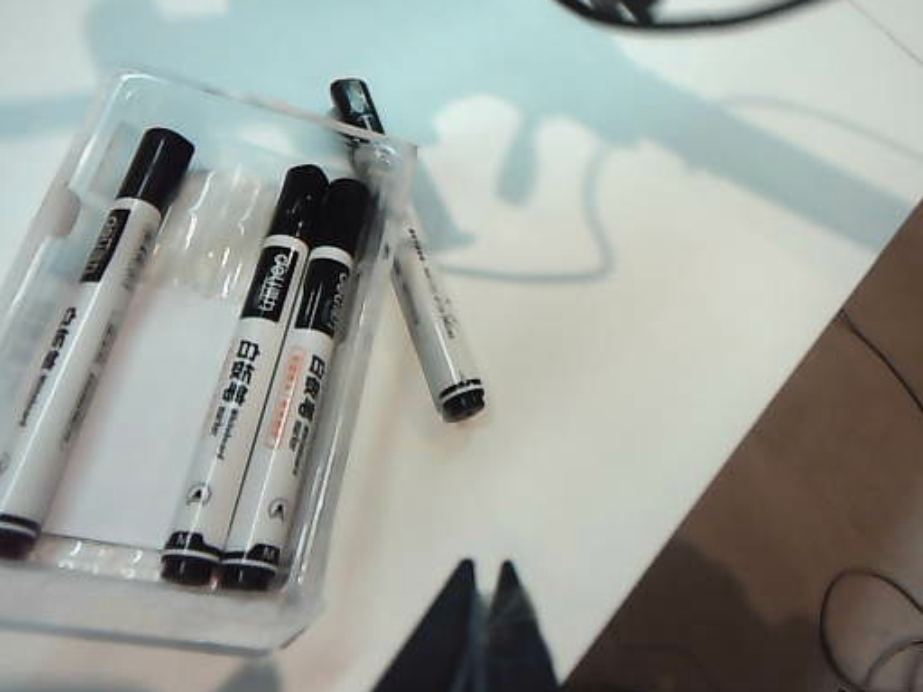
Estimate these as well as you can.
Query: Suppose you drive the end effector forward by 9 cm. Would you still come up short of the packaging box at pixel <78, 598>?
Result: No
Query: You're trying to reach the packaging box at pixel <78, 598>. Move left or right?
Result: Left
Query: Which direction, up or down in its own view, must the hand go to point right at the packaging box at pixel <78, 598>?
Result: Down
